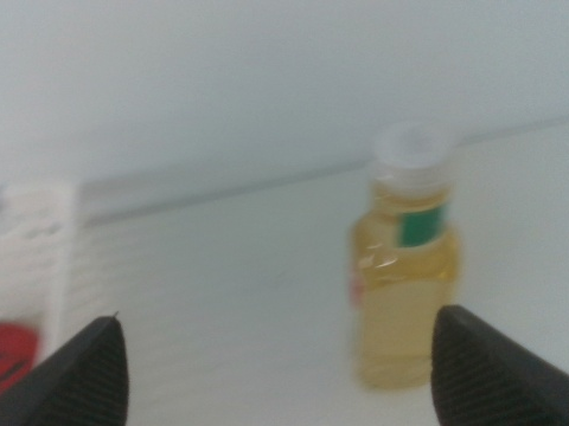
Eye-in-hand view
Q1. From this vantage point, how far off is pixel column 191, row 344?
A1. 44.6 centimetres.

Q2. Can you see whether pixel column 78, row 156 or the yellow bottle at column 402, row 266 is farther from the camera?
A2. Pixel column 78, row 156.

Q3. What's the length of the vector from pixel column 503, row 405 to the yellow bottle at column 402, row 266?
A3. 22.0 centimetres.

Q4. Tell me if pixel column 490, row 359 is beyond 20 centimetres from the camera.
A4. No.

